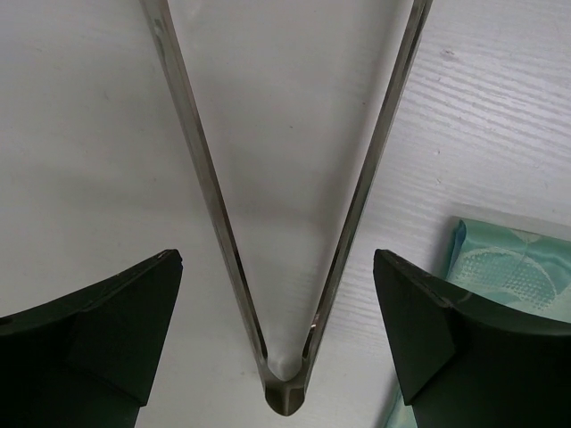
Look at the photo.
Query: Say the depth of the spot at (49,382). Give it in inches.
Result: about 2.7 in
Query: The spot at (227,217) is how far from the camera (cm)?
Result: about 17.6 cm
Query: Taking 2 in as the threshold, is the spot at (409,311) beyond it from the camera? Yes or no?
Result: yes
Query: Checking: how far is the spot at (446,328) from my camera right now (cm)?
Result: about 8.0 cm
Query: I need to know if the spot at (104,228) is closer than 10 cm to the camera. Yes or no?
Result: no
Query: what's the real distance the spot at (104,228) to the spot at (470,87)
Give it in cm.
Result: about 18.9 cm
